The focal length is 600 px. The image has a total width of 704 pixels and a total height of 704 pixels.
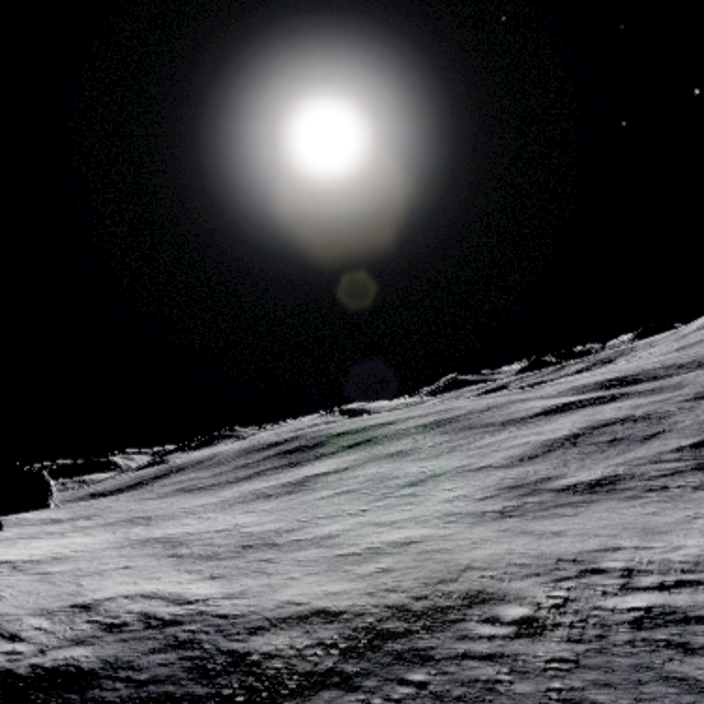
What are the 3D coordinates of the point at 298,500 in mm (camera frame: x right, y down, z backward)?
(-4427, 12590, -50878)

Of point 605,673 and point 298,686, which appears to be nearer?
point 605,673

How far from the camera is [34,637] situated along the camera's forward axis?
75.0ft

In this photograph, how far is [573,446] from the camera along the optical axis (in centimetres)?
4497

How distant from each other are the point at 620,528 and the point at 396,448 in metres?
49.7

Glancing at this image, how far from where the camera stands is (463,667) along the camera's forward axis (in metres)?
16.3

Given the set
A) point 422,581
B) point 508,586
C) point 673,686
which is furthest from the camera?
point 422,581

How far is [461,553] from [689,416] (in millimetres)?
29164

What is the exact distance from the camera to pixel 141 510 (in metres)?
70.1

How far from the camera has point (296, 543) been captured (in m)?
32.9

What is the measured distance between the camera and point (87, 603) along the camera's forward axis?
1034 inches

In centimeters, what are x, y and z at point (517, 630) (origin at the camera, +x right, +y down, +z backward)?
(485, 814, -1765)

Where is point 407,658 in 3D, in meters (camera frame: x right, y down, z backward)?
(1.61, 8.82, -17.47)

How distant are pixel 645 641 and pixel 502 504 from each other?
1689 centimetres

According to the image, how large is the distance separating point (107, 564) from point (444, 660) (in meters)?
23.4

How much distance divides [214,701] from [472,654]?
731 cm

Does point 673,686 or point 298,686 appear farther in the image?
point 298,686

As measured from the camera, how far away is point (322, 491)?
53461 mm

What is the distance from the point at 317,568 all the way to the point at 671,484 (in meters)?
17.8

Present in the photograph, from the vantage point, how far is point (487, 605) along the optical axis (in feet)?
64.8

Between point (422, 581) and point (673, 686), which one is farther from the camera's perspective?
point (422, 581)

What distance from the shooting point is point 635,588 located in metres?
18.5

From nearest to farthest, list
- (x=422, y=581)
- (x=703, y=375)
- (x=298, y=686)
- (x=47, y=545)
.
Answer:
(x=298, y=686) < (x=422, y=581) < (x=47, y=545) < (x=703, y=375)
